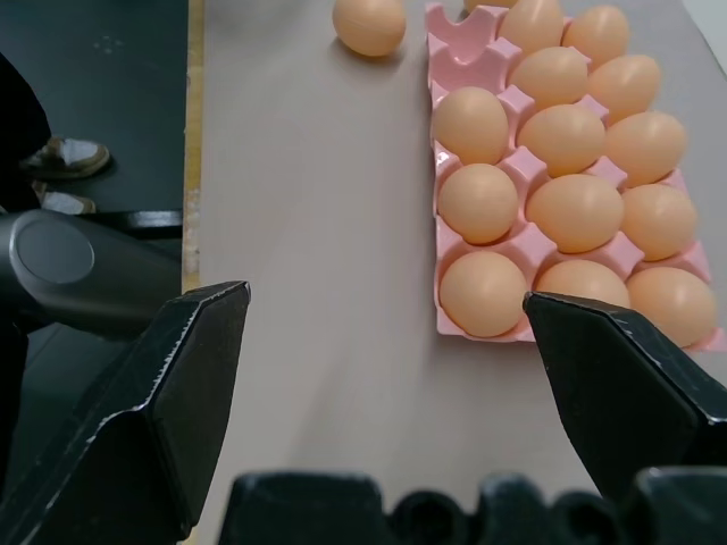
In three-dimensional space, how far apart are the surface at <198, 85> and the surface at <579, 48>? Answer: 24.2 centimeters
Who is nearer to the camera, the surface at <357, 91> or the surface at <294, 413>? Answer: The surface at <294, 413>
What's the camera's distance to the surface at <337, 435>? Answer: 19.9 centimeters
What is the Euclidean distance between the surface at <512, 139> and the surface at <294, 413>? Answer: 18.4 centimeters
Please tell me the depth of the surface at <512, 139> as seen from the camera. Answer: 24.8 centimeters
Find the depth of the surface at <587, 120>. Answer: 22.7 centimeters
What's the camera depth reading for the surface at <579, 48>? Answer: 28.1 centimeters
